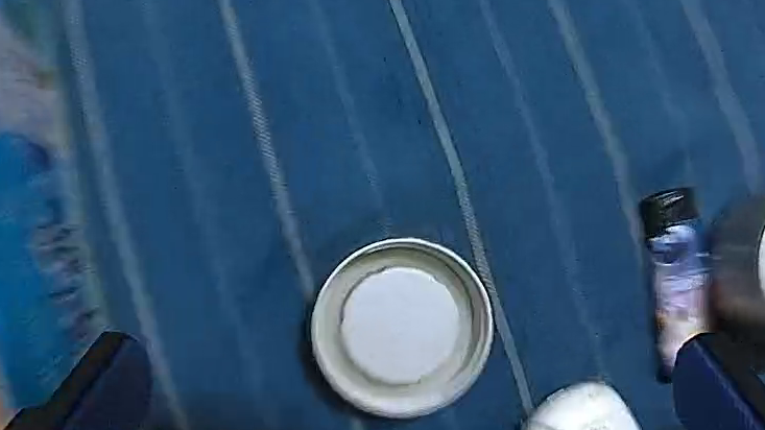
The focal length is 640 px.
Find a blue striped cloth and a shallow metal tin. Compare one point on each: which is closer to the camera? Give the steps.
Blue striped cloth: at (405, 24), depth: about 25.9 cm
Shallow metal tin: at (402, 327), depth: about 22.5 cm
Depths: 22.5 < 25.9
Closer: shallow metal tin
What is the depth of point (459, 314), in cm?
23.0
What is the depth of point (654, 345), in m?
0.250
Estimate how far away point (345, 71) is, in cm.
25.3
